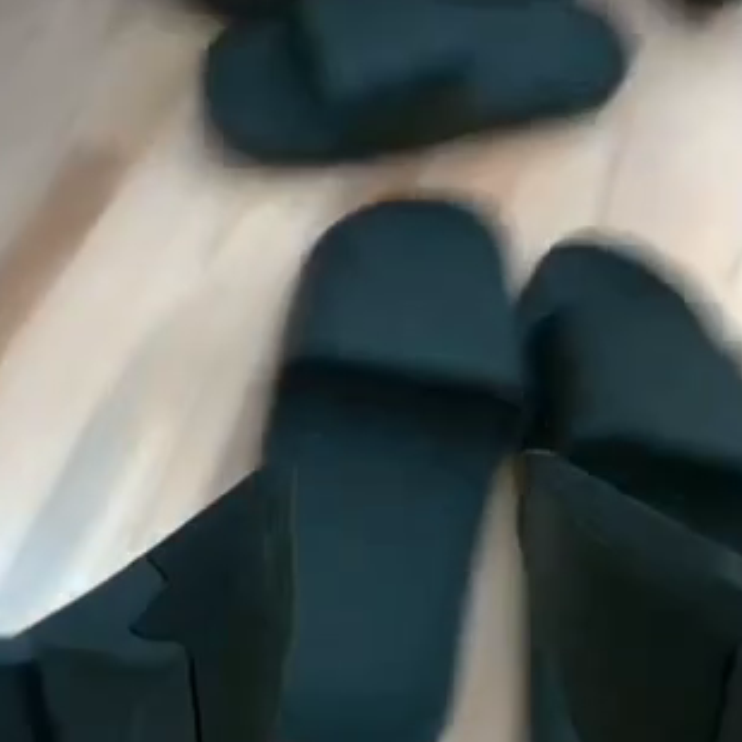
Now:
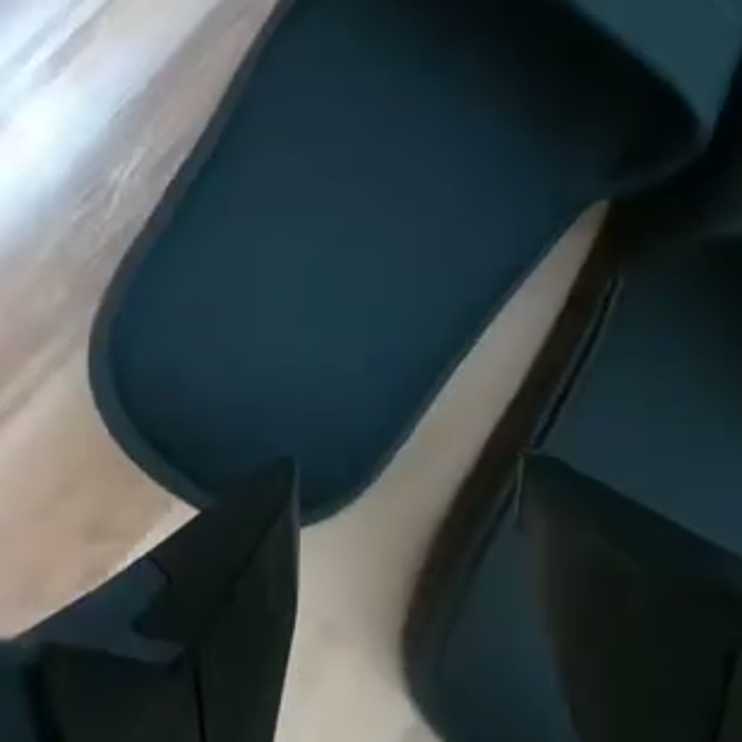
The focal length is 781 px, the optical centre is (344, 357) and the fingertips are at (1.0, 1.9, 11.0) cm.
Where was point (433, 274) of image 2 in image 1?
[422, 547]
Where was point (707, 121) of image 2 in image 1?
[519, 400]
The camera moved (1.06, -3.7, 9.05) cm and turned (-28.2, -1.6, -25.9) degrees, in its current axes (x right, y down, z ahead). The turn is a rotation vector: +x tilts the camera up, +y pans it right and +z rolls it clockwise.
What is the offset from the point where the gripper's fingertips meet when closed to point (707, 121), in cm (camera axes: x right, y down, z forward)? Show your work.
Same point in image 1: (519, 400)
Lens distortion: small
Without the rotation = (519, 400) rotated by (28.2, 1.6, 25.9) degrees = (607, 94)
Parallax in x = 607 - 707 = -100 px
Pixels from centre = 607 - 344 = 263 px
Depth = (focal length × move right - pixels from centre × move ahead) / parallax = (781 × 1.06 - 263 × 9.05) / (-100) = (827.86 - 2380.15) / (-100) = -1552.29 / (-100) = 15.5 cm
Right of the camera = (x - centre x) × depth / focal length = (707 - 344) × 15.5 / 781 = 7.2 cm
Down from the camera = (y - centre y) × depth / focal length = (121 - 357) × 15.5 / 781 = -4.7 cm
From the fingertips = (right, down, depth) - fingertips = (7.2, -4.7, 15.5) - (1.0, 1.9, 11.0) = (6.2, -6.6, 4.5) cm
Between the fingers? no
